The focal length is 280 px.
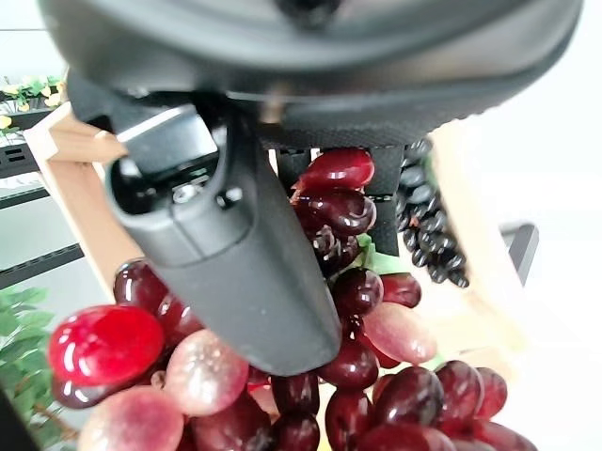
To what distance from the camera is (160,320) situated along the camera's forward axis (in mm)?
89

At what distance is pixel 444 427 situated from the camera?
0.089 m

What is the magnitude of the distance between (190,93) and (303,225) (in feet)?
0.199

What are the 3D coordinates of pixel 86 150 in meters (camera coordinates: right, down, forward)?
(-0.187, -0.073, 0.249)

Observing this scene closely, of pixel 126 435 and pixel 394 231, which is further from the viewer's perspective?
pixel 394 231

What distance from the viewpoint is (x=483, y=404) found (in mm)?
98

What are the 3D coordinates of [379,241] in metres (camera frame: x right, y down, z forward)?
(0.040, 0.004, 0.138)

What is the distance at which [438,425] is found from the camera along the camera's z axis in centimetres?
8.9

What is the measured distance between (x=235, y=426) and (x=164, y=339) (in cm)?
3.4

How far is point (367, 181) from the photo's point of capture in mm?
112

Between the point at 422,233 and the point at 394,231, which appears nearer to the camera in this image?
the point at 394,231

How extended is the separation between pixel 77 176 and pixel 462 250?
0.346m

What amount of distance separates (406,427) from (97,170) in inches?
12.24

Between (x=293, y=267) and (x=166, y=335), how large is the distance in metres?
0.052

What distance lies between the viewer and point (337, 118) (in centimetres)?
5.8

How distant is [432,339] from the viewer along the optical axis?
0.103m

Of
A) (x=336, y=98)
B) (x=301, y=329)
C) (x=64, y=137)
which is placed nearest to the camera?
(x=336, y=98)

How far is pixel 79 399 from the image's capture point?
76 mm

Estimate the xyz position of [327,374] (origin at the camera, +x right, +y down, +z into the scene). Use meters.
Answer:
(0.010, 0.048, 0.096)

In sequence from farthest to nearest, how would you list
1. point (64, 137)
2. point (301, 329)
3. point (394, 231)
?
point (64, 137), point (394, 231), point (301, 329)

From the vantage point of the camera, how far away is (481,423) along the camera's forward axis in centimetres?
9.2

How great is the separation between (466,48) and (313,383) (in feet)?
0.322

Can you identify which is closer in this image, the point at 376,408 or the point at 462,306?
the point at 376,408
